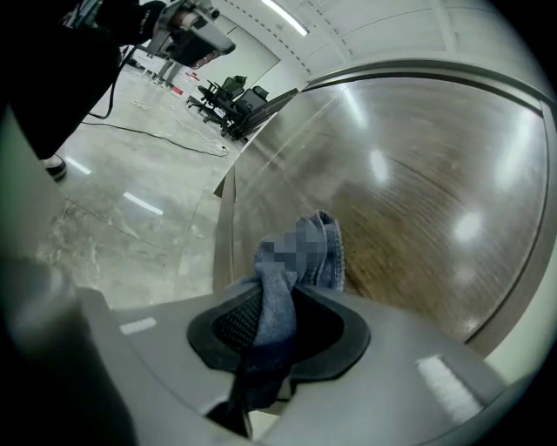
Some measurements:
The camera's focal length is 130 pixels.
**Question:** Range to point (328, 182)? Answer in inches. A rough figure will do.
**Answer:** 5

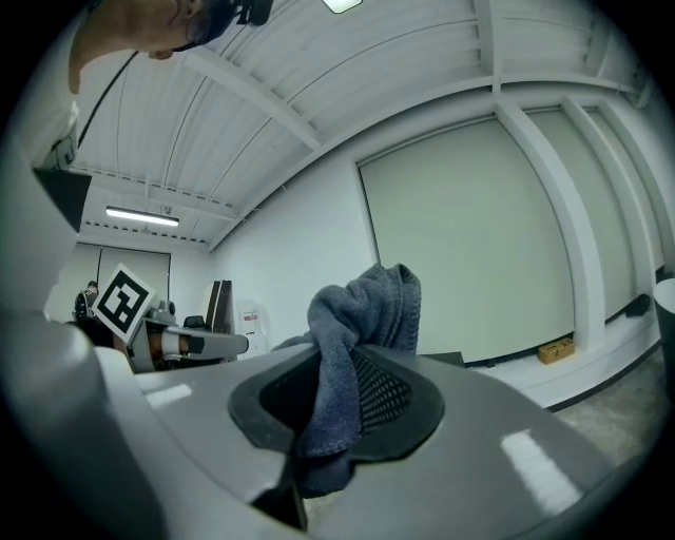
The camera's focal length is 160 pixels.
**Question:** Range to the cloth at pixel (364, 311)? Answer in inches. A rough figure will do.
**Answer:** 4

